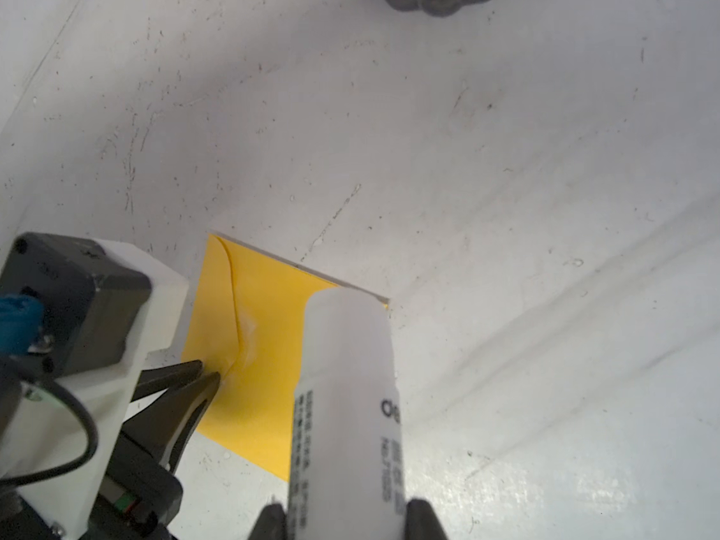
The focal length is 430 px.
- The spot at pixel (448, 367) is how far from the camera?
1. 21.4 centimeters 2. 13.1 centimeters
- 1.
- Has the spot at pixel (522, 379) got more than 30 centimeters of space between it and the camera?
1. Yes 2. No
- 2.
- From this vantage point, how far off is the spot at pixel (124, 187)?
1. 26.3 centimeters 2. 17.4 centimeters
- 1.
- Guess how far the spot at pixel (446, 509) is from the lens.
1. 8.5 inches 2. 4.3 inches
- 1.
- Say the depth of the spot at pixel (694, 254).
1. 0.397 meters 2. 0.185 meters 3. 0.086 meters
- 2.
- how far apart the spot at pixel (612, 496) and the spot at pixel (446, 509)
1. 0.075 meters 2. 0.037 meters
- 1.
